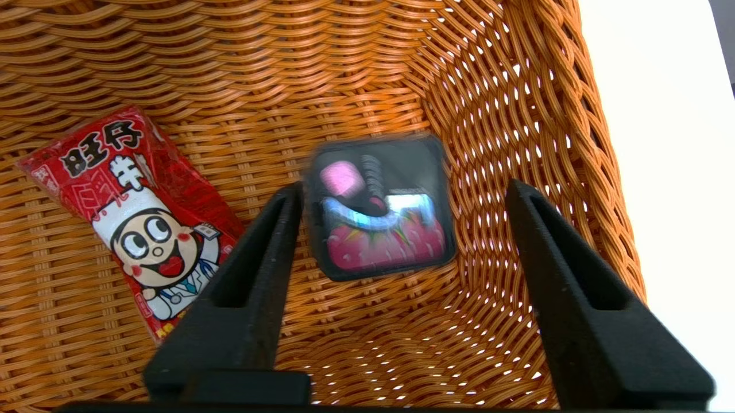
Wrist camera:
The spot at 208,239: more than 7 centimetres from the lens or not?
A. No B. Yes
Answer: B. Yes
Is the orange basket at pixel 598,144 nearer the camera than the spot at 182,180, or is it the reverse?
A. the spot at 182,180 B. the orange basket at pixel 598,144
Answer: B. the orange basket at pixel 598,144
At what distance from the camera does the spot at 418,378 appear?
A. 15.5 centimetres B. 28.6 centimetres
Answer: A. 15.5 centimetres
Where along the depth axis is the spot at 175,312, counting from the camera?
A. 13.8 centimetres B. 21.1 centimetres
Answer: A. 13.8 centimetres
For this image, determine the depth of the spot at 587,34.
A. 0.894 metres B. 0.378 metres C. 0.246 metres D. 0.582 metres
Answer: C. 0.246 metres
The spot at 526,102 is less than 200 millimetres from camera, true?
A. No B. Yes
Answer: B. Yes
